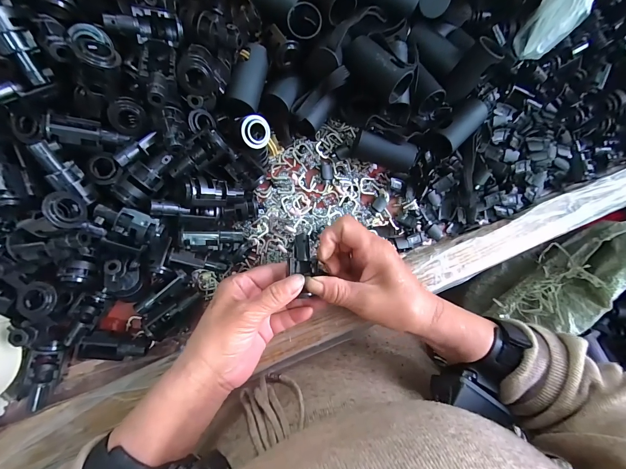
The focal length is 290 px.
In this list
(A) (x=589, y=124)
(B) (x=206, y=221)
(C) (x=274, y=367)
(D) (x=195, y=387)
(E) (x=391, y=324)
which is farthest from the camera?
(A) (x=589, y=124)

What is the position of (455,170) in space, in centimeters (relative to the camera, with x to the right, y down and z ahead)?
(15.8, -7.1, 32.5)

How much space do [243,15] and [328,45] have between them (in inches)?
3.02

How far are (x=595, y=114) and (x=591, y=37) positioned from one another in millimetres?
92

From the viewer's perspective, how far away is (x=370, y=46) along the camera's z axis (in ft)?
0.870

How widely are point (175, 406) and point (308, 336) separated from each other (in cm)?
12.7

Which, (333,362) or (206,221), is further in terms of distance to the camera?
(333,362)

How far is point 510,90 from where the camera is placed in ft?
1.088

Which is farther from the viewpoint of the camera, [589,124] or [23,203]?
[589,124]

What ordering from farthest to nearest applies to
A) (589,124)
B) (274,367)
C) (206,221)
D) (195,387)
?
1. (589,124)
2. (274,367)
3. (206,221)
4. (195,387)

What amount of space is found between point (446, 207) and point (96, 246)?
34.3cm

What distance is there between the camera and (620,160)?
0.365 m

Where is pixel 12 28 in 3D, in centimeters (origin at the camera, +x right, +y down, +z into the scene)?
(-19.6, -13.5, 19.2)

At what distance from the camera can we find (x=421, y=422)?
6.68 inches

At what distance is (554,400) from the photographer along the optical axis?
0.234 metres

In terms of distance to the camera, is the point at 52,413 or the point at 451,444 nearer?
the point at 451,444

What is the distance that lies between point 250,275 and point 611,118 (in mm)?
456

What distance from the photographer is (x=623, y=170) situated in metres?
0.361

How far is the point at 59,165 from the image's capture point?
219 mm

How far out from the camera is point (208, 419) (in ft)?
0.724

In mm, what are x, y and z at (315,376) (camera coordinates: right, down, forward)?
(2, 131, 271)

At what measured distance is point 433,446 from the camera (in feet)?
0.507

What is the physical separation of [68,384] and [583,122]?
60.6 cm
